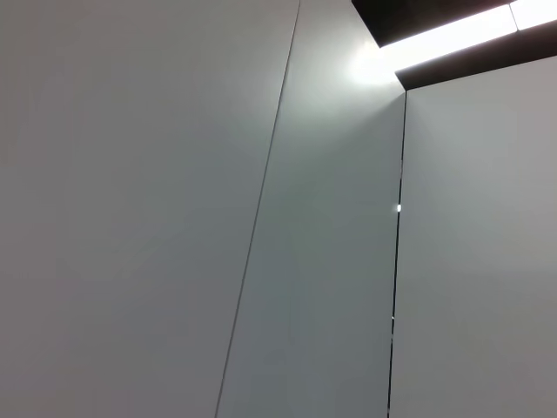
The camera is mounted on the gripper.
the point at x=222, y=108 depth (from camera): 0.57 m
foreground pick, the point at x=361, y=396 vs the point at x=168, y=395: the point at x=168, y=395
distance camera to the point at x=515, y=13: 2.41 m
